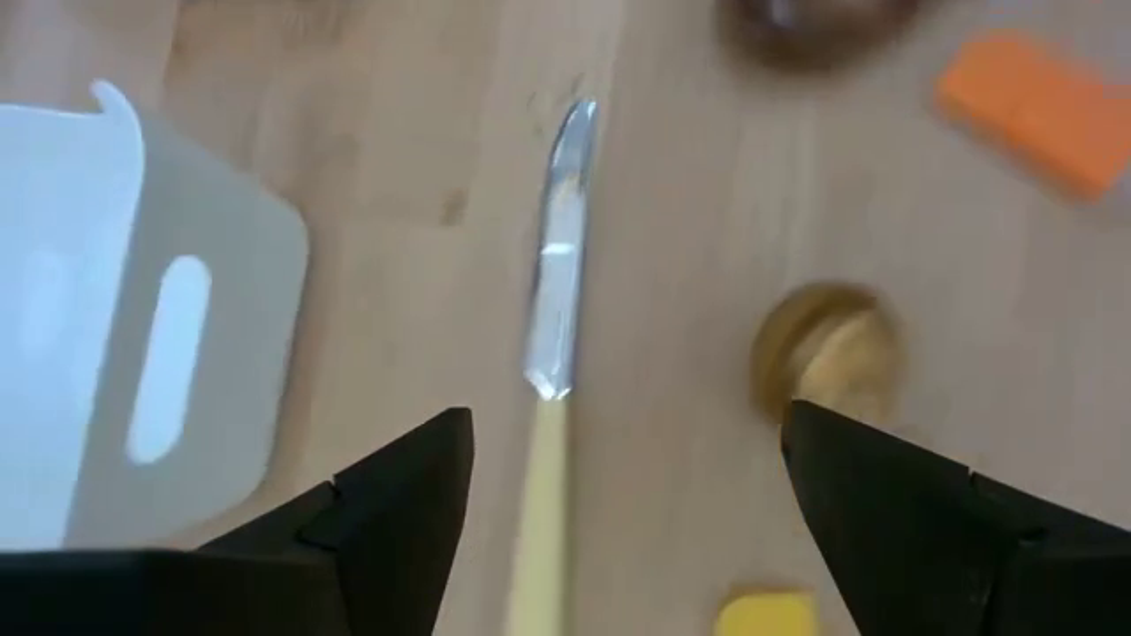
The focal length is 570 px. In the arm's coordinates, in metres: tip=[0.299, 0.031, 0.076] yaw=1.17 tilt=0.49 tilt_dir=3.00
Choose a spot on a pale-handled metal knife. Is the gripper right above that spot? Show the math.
Pale-handled metal knife: at (536, 610)
Where the gripper would land: (635, 410)
Offset right in the image ≈ -0.033 m
Offset up in the image ≈ -0.066 m
Image right, in the arm's axes = (cos(yaw), sin(yaw)) = (cos(1.17), sin(1.17)) = (0.390, 0.921)
Image up, in the arm's axes = (-sin(yaw), cos(yaw)) = (-0.921, 0.390)
Move = offset right * image right + offset up * image up = -0.033 * (0.390, 0.921) + (-0.066) * (-0.921, 0.390) = (0.048, -0.056) m
Goal = tip + move = (0.299, 0.031) + (0.048, -0.056) = (0.347, -0.025) m
Distance to move = sqrt(0.048^2 + (-0.056)^2) = 0.074 m
Lined up (within 0.02 m)? 0.074 >= 0.02, so no
